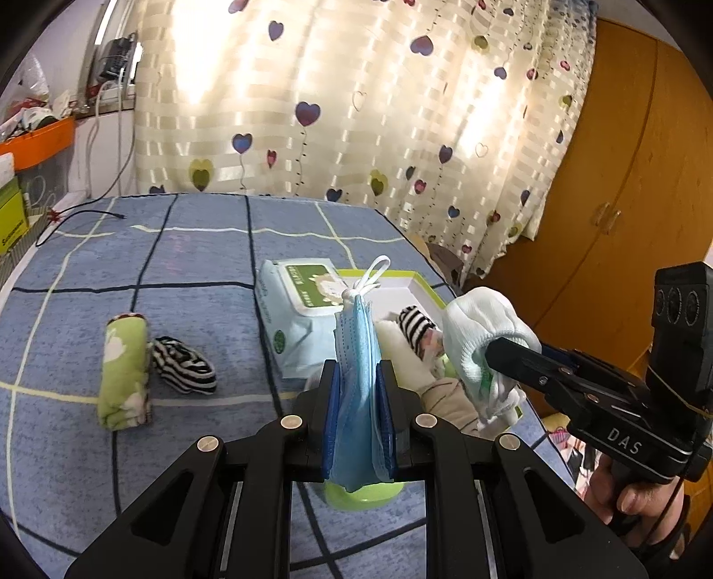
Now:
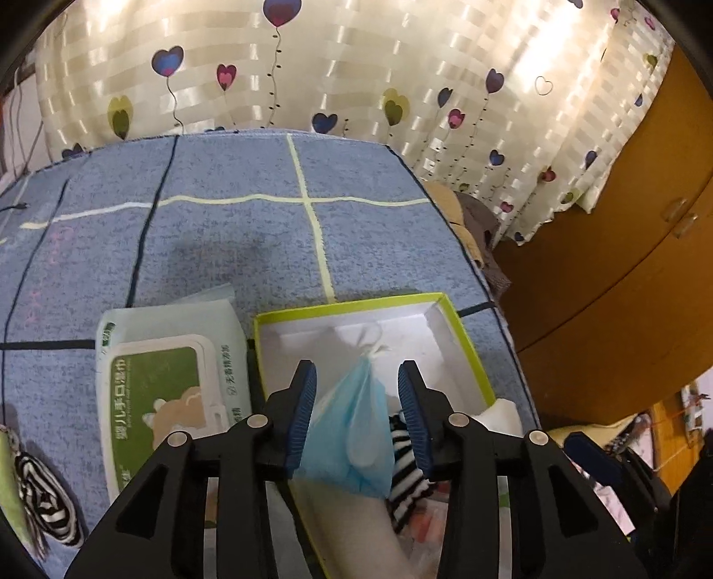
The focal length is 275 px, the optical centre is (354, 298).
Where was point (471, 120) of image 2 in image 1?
[431, 185]
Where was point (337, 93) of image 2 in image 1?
[342, 175]
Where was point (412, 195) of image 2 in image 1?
[394, 236]
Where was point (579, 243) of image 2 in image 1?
[529, 265]
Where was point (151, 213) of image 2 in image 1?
[249, 235]
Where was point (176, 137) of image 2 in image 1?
[245, 196]
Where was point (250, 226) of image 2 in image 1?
[312, 246]
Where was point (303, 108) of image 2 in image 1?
[321, 185]
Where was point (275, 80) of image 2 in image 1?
[301, 164]
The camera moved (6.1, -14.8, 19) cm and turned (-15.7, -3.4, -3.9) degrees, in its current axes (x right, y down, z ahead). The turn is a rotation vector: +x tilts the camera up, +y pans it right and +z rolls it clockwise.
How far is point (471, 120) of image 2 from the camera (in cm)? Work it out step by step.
In image 1: (431, 185)
Lens distortion: too large to triangulate
Depth: about 49.4 cm
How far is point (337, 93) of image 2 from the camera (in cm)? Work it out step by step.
In image 1: (342, 175)
Lens distortion: too large to triangulate
Depth: about 36.1 cm
